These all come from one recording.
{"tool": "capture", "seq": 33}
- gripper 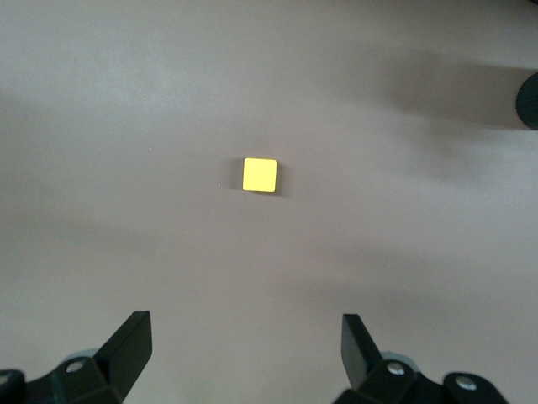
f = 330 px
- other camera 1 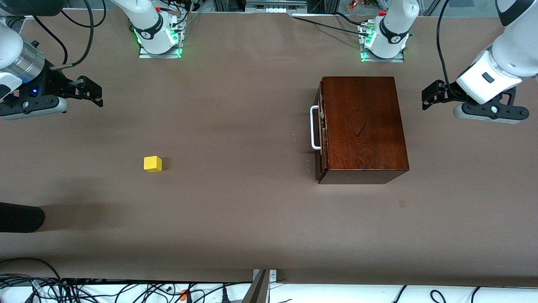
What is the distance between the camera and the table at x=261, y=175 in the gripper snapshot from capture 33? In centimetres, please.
Measured from the camera, the table at x=261, y=175 in the gripper snapshot from capture 33 is 50.5 cm away.

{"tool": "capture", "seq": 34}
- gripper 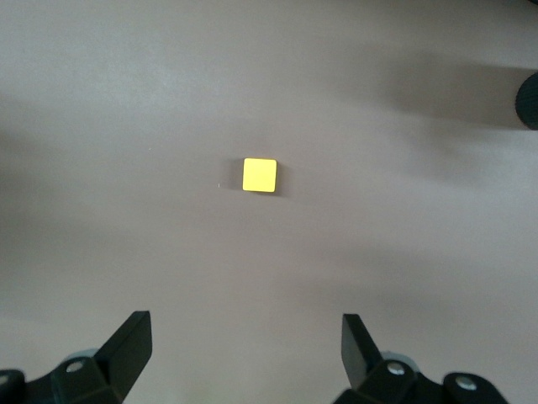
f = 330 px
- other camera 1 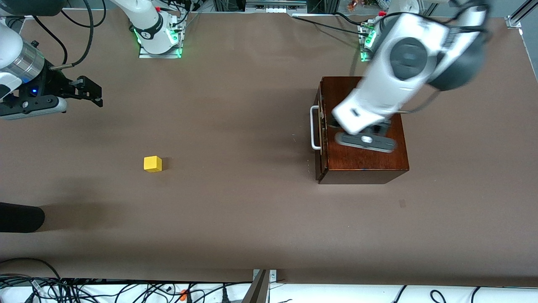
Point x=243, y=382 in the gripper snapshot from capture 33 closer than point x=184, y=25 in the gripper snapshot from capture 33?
No.

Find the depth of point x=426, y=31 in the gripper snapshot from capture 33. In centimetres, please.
The distance between the lens and point x=426, y=31 in the gripper snapshot from capture 33 is 51.3 cm.

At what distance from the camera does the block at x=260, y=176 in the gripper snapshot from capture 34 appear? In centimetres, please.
The distance from the camera to the block at x=260, y=176 in the gripper snapshot from capture 34 is 50.5 cm.

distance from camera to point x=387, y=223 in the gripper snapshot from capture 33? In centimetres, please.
The range from the camera to point x=387, y=223 in the gripper snapshot from capture 33 is 56.0 cm.

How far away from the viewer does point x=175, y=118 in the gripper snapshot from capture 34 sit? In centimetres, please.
The range from the camera to point x=175, y=118 in the gripper snapshot from capture 34 is 53.6 cm.

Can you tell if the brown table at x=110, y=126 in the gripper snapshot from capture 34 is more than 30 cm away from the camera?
Yes.

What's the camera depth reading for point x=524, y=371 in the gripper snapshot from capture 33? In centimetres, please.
The range from the camera to point x=524, y=371 in the gripper snapshot from capture 33 is 59.9 cm.

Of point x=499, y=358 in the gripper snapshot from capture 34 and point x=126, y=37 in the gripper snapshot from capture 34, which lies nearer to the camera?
The nearer to the camera, of point x=499, y=358 in the gripper snapshot from capture 34 and point x=126, y=37 in the gripper snapshot from capture 34, is point x=126, y=37 in the gripper snapshot from capture 34.

